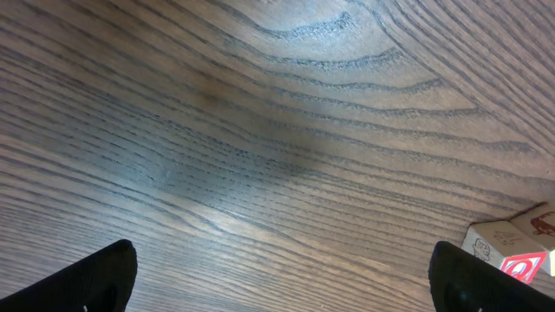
If the end effector travels 4 inches straight along where it's pointed, does it stop short of the red-faced cube near (496, 242)? Return JSON.
=> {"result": false}
Is the red-faced cube near (496, 242) left or right of the gripper, and by how much, in inches? Round it. Return JSON. Use signs: + is right.
=> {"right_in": 6}
